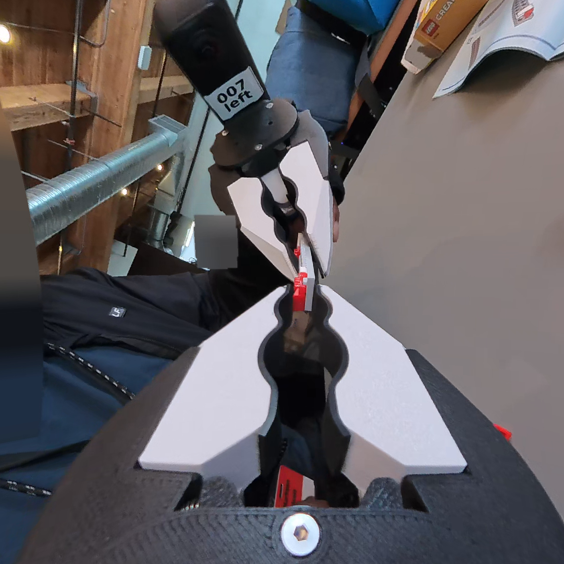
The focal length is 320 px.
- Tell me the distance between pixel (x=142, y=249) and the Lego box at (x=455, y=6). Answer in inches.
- 93.0 inches
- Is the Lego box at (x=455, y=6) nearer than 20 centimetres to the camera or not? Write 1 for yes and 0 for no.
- 0
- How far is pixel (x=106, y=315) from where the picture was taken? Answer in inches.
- 16.4 inches
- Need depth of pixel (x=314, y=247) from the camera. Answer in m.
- 0.199 metres
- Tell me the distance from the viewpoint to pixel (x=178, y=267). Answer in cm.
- 230.6 centimetres
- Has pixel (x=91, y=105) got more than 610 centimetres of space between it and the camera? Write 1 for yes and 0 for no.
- 0
